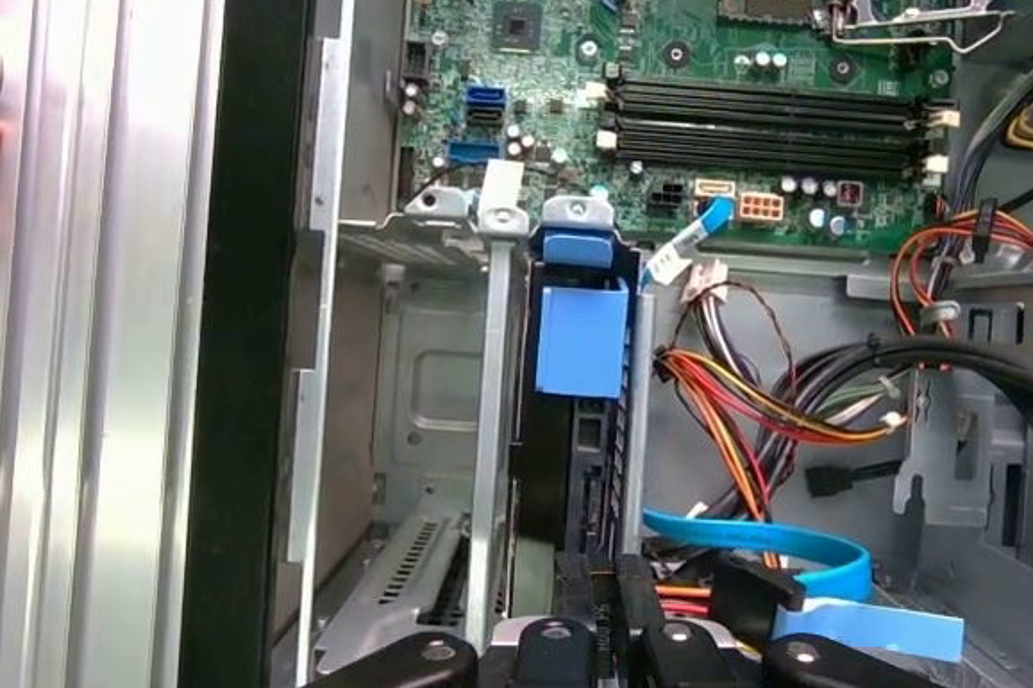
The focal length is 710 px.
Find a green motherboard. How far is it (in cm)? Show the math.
Location: (544, 9)
Endpoints: (408, 46), (951, 65)
Size in pixels = sqrt((951 - 408)**2 + (65 - 46)**2) = 543 px
Actual size ~ 24.4 cm
Distance from the camera = focal length * actual size / size in pixels = 710 * 24.4 / 543 = 31.9 cm
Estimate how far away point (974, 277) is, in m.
0.284
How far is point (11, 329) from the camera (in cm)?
32.6
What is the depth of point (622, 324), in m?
0.175
